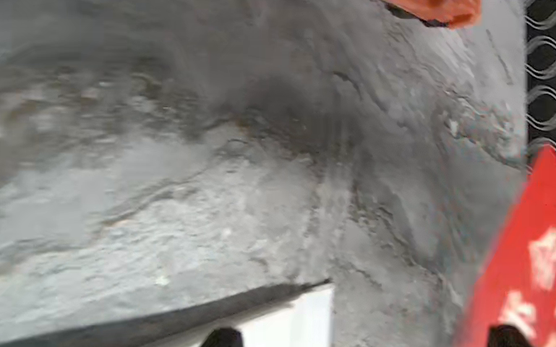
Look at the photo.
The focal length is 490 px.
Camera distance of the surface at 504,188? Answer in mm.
637

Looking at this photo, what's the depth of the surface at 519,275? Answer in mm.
114

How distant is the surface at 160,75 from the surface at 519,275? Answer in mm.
183

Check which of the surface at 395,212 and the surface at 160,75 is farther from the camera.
surface at 395,212

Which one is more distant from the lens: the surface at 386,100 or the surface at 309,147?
surface at 386,100

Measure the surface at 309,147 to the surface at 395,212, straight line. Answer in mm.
127

